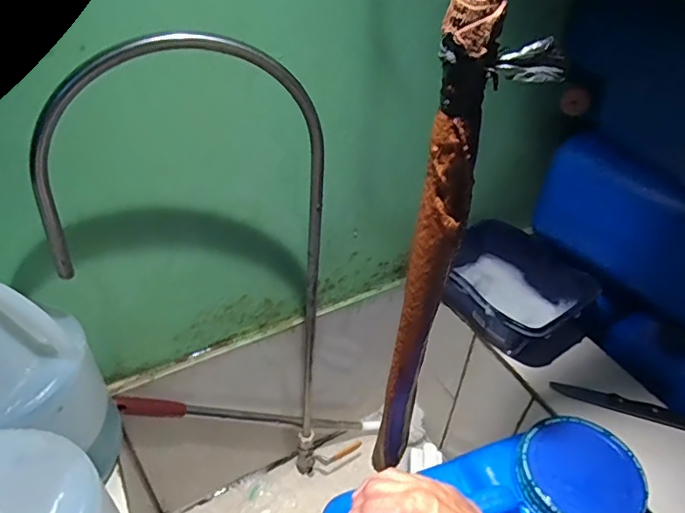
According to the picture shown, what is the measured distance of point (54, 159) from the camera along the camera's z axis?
472 mm

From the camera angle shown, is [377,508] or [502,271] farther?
[502,271]

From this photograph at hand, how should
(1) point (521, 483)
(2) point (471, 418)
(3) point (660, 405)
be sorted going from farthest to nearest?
(2) point (471, 418)
(3) point (660, 405)
(1) point (521, 483)

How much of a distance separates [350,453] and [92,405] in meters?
0.56

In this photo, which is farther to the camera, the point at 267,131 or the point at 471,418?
the point at 471,418

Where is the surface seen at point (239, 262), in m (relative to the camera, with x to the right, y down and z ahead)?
(-0.127, 0.007, 0.625)

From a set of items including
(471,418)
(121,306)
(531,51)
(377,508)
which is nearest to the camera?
(531,51)

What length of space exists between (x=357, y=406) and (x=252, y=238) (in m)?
0.52

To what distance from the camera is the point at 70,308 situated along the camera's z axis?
53.4 centimetres

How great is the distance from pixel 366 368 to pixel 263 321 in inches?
19.70

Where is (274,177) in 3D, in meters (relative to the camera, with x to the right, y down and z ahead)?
(-0.079, -0.093, 0.593)

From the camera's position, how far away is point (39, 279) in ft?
1.64

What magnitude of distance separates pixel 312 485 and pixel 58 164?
2.287ft

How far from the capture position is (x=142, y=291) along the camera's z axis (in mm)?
579

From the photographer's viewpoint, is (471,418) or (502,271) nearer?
(502,271)

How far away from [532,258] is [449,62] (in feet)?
1.79

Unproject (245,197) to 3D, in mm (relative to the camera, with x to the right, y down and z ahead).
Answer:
(-114, -69, 592)

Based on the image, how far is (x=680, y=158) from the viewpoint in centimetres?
56.0

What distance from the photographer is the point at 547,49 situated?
0.935 ft

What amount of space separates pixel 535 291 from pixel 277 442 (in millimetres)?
532

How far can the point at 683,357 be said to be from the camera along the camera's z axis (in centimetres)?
65.8

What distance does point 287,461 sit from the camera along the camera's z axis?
0.94 metres

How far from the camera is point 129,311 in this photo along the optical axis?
23.08 inches
